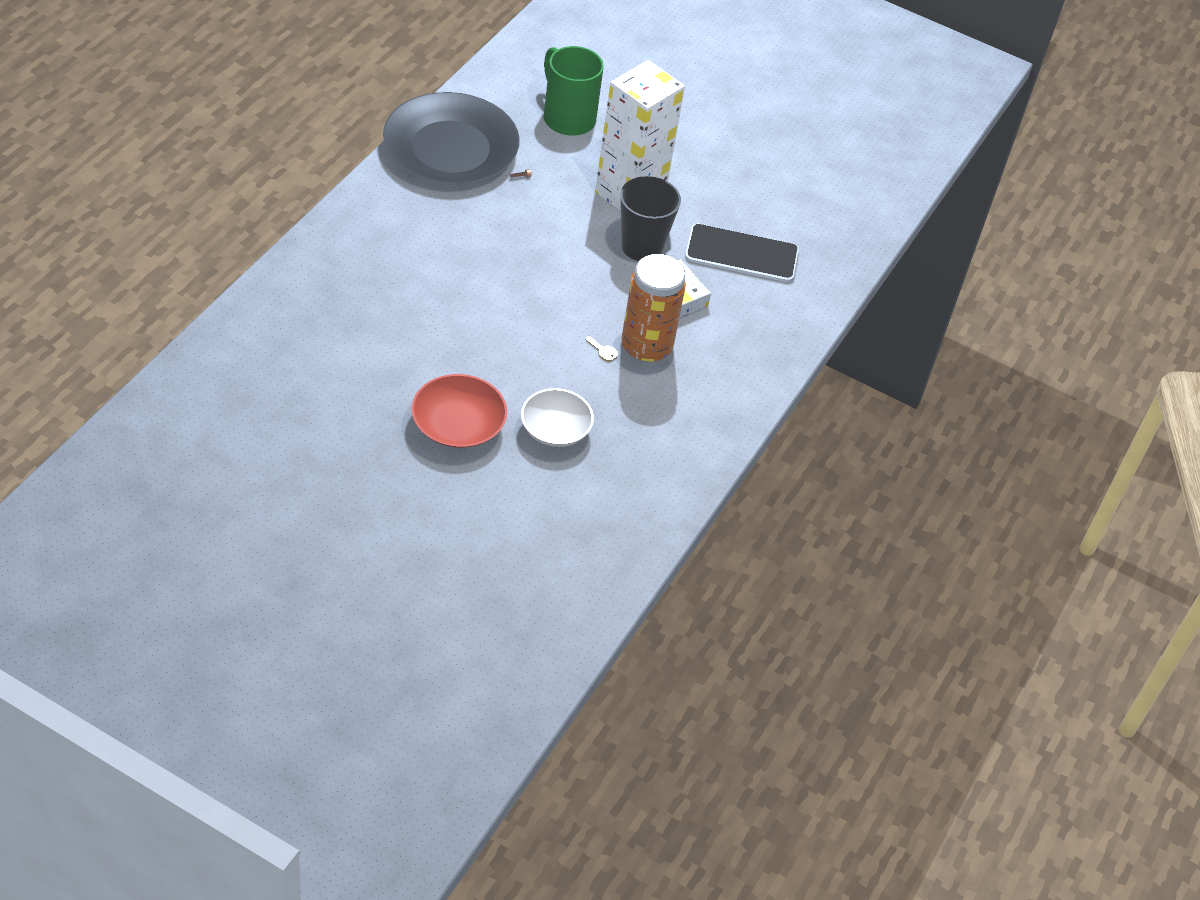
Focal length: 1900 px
Euclidean distance the jar at 653,307 to the cup at 647,215	0.26 meters
d(the bowl at 459,410, the mug at 572,89)	0.57 meters
distance from the spot at 517,175 to the spot at 477,402	0.43 meters
camera range to the mug at 572,89	2.70 meters
distance camera to the bowl at 459,410	2.40 meters
closer to viewer the cup at 647,215 vs the spot at 96,874	The spot at 96,874
